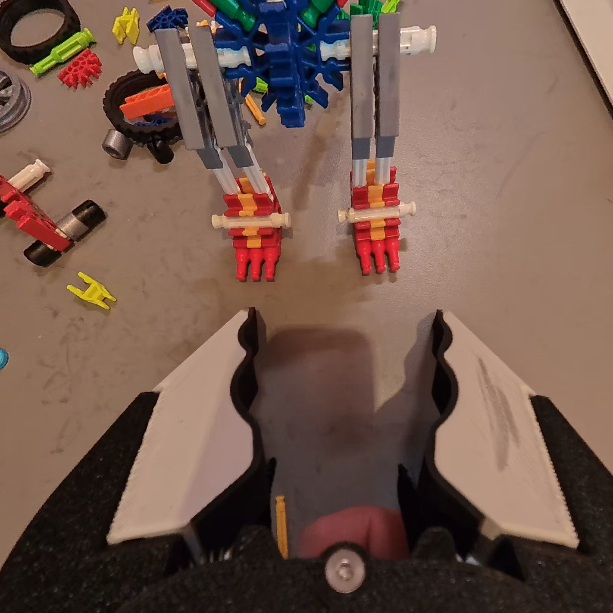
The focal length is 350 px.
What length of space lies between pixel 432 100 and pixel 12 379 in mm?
238

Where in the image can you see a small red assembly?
(33, 212)

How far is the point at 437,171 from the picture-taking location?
17.1cm

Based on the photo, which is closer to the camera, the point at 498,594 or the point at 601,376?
the point at 498,594

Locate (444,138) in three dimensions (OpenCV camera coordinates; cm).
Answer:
(7.0, -8.2, 17.6)

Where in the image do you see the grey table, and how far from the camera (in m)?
(517, 249), 0.152 m

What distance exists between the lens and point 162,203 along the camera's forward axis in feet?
0.615

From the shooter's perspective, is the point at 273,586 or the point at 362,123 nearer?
the point at 273,586

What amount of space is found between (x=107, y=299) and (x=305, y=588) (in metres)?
0.163

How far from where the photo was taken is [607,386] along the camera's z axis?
126 mm

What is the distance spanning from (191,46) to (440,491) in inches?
5.30

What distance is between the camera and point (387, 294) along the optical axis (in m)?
0.154

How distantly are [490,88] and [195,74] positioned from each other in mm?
147

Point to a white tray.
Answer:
(596, 47)

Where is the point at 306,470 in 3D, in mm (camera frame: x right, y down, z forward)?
(1, 68, 135)

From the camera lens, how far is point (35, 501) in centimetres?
14.8

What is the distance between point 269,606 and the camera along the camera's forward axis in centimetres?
4.4

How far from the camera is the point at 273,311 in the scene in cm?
16.0

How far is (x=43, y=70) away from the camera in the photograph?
22.2cm

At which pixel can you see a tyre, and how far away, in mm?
[35,26], 238 mm

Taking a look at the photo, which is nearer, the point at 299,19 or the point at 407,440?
the point at 299,19
